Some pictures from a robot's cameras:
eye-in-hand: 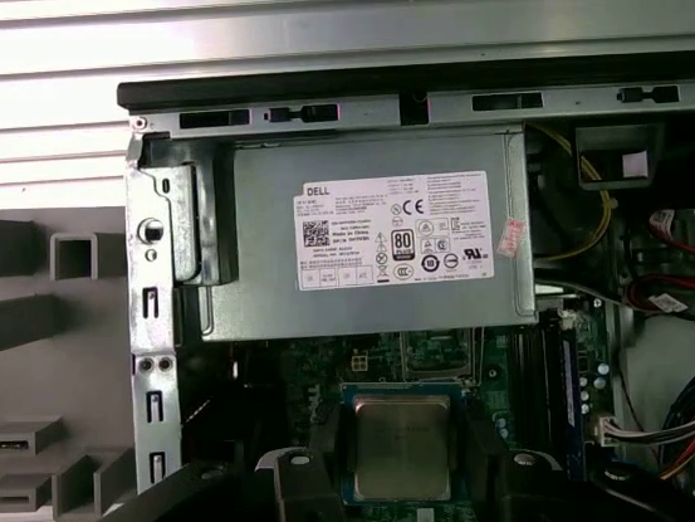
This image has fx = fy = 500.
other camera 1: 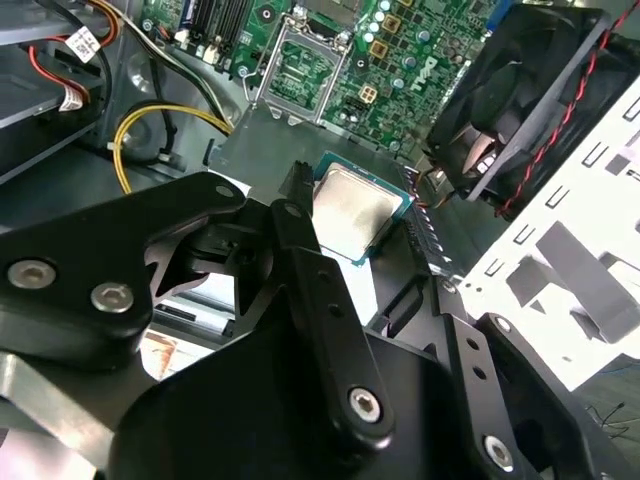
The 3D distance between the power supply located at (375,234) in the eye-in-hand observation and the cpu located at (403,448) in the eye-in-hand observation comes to 81 mm.
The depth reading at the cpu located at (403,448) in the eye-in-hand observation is 149 mm.
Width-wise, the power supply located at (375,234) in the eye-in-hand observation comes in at 78 mm.
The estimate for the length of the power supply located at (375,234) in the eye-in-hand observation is 115 mm.
